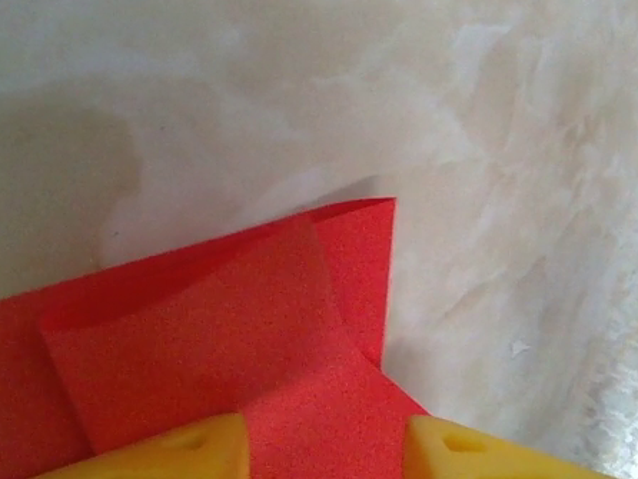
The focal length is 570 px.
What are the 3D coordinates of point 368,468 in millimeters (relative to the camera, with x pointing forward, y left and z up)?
(120, -11, -49)

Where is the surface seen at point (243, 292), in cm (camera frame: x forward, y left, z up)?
(8.5, 1.1, -0.8)

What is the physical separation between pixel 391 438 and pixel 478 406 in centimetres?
5.7

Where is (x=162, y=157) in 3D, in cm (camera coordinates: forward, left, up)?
(7.2, 2.0, 1.0)

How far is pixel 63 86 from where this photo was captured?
0.062 meters

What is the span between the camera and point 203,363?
0.084 m

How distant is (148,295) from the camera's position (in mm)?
75

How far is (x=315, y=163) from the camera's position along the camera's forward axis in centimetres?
9.2

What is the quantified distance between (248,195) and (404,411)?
68 mm

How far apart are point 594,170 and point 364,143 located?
119mm

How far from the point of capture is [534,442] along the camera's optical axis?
0.729ft

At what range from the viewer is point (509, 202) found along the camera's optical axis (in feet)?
0.483

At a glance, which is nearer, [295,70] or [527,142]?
[295,70]

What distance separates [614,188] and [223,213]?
0.576 feet

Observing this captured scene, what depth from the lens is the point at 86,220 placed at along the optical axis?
6.8 centimetres

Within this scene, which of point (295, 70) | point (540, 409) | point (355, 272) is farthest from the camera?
point (540, 409)

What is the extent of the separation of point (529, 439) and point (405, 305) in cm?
12.8

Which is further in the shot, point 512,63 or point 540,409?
point 540,409

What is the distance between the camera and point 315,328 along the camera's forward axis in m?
0.099

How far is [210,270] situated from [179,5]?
0.035m

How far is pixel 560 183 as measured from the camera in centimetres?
16.8

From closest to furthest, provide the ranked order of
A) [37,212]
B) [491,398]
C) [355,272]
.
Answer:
[37,212]
[355,272]
[491,398]

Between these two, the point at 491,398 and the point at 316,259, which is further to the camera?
the point at 491,398
